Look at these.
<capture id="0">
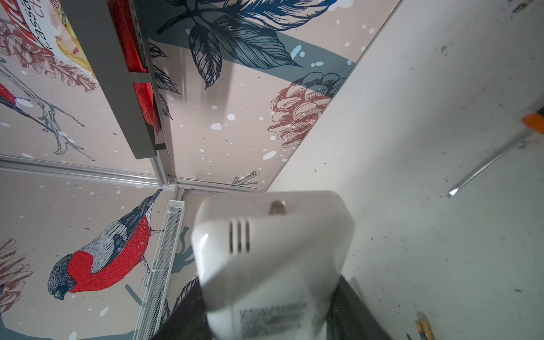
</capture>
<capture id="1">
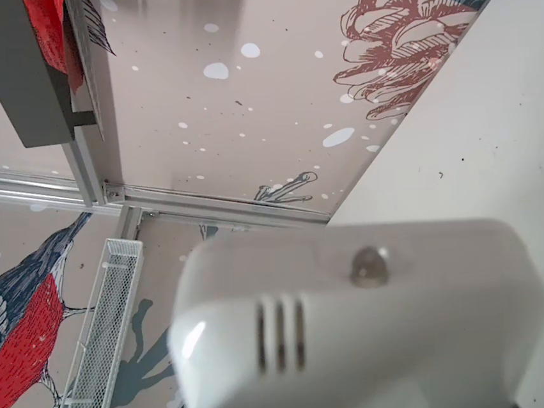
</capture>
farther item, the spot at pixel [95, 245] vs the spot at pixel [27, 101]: The spot at pixel [95, 245].
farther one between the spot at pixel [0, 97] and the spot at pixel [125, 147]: The spot at pixel [125, 147].
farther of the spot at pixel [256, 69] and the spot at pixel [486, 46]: The spot at pixel [256, 69].
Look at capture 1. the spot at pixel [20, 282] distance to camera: 80.1 centimeters.
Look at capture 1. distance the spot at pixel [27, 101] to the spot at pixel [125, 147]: 38.7 centimeters.
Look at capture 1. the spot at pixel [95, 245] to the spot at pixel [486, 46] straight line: 71.9 centimeters.
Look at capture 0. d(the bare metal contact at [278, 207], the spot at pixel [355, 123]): 32.2 centimeters.
